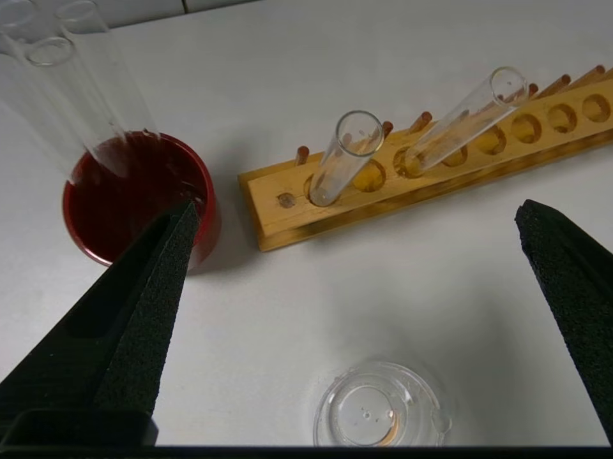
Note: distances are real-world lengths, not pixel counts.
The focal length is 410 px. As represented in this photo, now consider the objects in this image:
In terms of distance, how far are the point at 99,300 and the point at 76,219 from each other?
6.97 inches

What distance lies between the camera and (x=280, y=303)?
1.065 feet

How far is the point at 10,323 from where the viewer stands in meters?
0.307

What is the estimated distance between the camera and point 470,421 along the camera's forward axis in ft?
1.036

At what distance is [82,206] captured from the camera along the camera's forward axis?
243 mm

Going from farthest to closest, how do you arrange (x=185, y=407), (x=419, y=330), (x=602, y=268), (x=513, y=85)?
(x=419, y=330), (x=185, y=407), (x=513, y=85), (x=602, y=268)

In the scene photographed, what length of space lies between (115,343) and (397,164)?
0.216 meters

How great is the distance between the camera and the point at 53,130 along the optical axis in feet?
0.634

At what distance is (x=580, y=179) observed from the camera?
0.368 metres

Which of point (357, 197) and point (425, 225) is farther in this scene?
point (425, 225)

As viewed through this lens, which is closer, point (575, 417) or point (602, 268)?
point (602, 268)

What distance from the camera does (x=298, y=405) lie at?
0.309m

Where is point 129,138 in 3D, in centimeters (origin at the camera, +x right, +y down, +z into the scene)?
(-9.7, -5.0, 23.0)

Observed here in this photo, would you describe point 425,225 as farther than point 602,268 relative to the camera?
Yes

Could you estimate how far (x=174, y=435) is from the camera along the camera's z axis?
299 millimetres

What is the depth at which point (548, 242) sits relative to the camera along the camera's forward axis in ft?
0.333

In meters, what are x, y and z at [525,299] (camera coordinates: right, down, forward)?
(0.186, 0.060, 0.340)

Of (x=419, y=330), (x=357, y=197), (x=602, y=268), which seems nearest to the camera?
(x=602, y=268)

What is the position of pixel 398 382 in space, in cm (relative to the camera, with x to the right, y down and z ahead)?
(7.1, 11.8, 31.7)

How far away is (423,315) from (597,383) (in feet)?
0.832

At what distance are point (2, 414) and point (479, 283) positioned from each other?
13.26 inches

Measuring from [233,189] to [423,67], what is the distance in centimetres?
20.8

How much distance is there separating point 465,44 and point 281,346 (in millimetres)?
323
